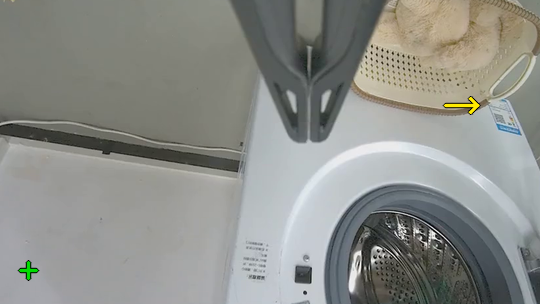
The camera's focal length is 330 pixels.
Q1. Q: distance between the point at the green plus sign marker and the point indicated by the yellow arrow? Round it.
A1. 109 centimeters.

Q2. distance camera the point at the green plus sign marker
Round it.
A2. 85 centimeters.

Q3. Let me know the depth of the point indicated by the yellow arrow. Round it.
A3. 59 centimeters.

